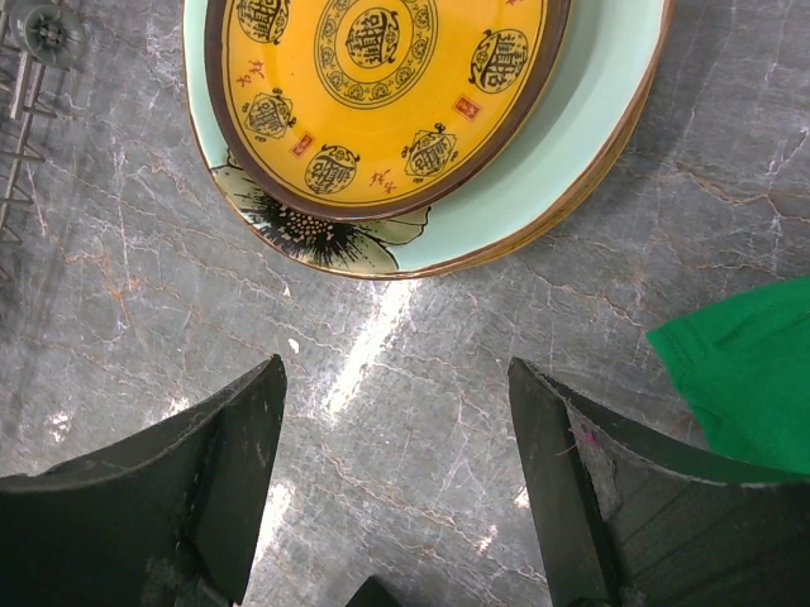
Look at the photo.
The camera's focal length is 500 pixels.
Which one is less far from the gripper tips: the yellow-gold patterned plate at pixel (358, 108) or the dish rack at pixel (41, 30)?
Should be the yellow-gold patterned plate.

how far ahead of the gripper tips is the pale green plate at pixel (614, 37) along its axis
83 millimeters more.

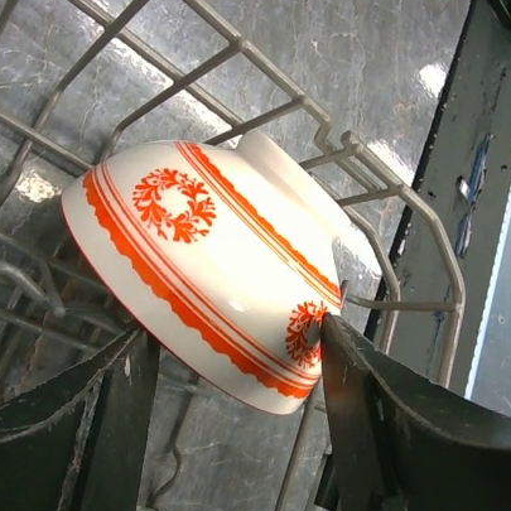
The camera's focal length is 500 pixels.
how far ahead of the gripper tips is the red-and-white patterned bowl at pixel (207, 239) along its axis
6 millimeters more.

